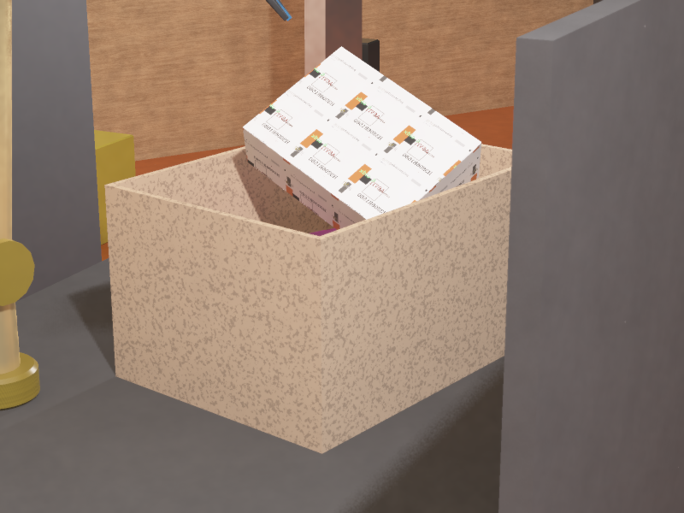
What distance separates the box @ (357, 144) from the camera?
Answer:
About 1.52 m
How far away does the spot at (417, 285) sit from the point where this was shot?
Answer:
About 1.45 m
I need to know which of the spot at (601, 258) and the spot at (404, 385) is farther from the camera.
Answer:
The spot at (404, 385)
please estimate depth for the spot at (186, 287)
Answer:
About 1.44 m
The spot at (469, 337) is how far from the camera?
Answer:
About 1.54 m
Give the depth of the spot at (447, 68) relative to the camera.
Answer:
About 5.63 m
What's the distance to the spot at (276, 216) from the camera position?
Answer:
About 1.70 m
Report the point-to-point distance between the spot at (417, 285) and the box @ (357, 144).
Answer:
About 0.18 m
